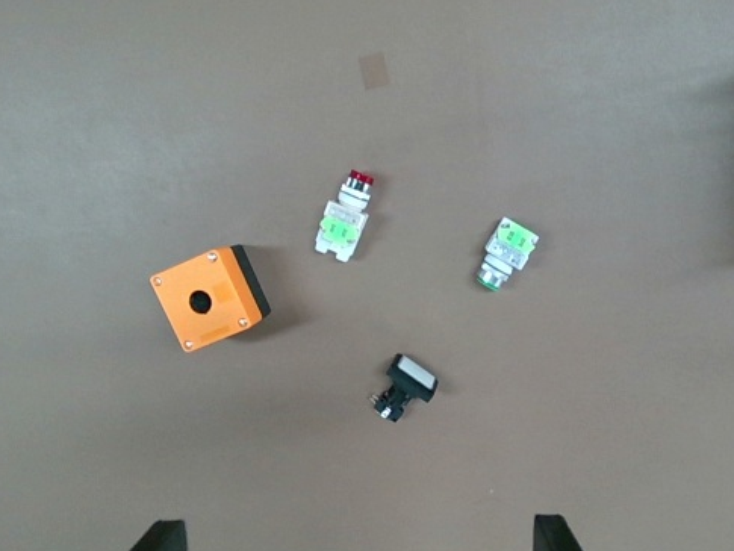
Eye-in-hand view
nearest pick (pixel (622, 23), pixel (52, 314)): pixel (622, 23)
nearest pick (pixel (123, 327), pixel (650, 143)): pixel (650, 143)
pixel (168, 147) depth value (meters): 0.586
pixel (123, 327) to pixel (478, 383) dist (meters): 0.371
line length pixel (52, 314) to pixel (622, 23) (meters): 0.624
3D dist pixel (259, 448) to pixel (650, 143) (meters): 0.490
pixel (478, 383) distance from viewpoint (meters): 0.578
camera-to-pixel (259, 448) distance (meters): 0.620
